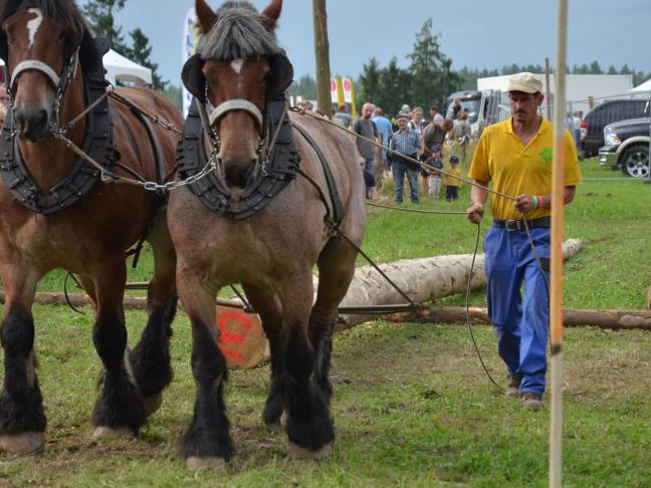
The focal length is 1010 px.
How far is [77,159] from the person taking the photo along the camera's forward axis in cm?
509

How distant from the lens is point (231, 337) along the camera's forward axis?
23.3 feet

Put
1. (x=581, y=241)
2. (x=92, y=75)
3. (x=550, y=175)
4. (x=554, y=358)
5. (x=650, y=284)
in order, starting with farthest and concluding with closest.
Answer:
(x=581, y=241)
(x=650, y=284)
(x=550, y=175)
(x=92, y=75)
(x=554, y=358)

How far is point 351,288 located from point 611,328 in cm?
226

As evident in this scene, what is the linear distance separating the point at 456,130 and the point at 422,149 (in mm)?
6254

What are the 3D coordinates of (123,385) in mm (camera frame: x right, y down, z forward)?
(-1124, 784, 5577)

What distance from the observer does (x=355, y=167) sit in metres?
6.49

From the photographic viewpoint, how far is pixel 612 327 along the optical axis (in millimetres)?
8608

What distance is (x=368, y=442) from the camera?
5378mm

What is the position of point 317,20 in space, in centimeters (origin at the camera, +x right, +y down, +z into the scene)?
(-10, -303, 1363)

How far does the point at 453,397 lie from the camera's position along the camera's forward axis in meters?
6.43

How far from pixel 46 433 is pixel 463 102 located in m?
40.4

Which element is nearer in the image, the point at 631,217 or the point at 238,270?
the point at 238,270

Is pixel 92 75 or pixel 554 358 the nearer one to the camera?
pixel 554 358

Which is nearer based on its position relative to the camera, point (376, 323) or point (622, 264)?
point (376, 323)

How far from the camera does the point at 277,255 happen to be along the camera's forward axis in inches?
189

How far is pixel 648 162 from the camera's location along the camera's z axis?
24.2 m

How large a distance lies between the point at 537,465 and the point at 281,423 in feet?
4.99

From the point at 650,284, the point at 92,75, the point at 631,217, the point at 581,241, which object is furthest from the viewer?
the point at 631,217

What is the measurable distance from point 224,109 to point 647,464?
2.66 metres

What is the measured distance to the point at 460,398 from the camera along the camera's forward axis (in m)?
6.41

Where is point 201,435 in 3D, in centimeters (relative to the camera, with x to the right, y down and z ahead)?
(-59, 92, 482)

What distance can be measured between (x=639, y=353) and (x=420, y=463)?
3503 millimetres
